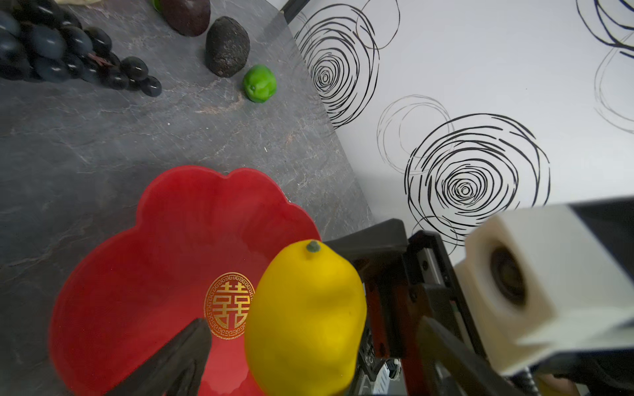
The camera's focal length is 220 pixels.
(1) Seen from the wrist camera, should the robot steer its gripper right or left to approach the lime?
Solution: Left.
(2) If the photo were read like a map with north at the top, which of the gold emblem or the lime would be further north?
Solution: The lime.
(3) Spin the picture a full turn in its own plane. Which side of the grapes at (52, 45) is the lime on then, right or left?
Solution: Right.
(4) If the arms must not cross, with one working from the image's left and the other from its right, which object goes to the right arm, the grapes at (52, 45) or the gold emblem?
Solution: The gold emblem.
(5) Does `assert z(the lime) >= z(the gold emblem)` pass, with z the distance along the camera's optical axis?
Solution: Yes.
